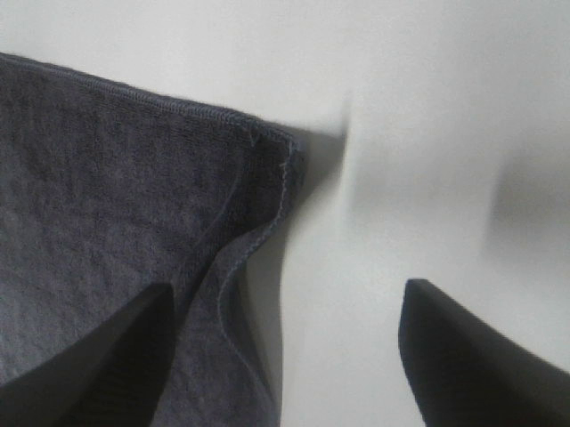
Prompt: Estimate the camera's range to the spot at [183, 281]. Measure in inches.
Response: 8.8 in

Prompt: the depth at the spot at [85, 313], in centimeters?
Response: 28.7 cm

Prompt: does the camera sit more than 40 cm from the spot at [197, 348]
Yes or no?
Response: no

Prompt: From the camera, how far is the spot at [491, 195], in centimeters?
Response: 14.1 cm

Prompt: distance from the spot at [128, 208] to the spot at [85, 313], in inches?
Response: 3.6 in

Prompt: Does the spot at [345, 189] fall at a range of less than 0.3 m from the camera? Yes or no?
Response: yes

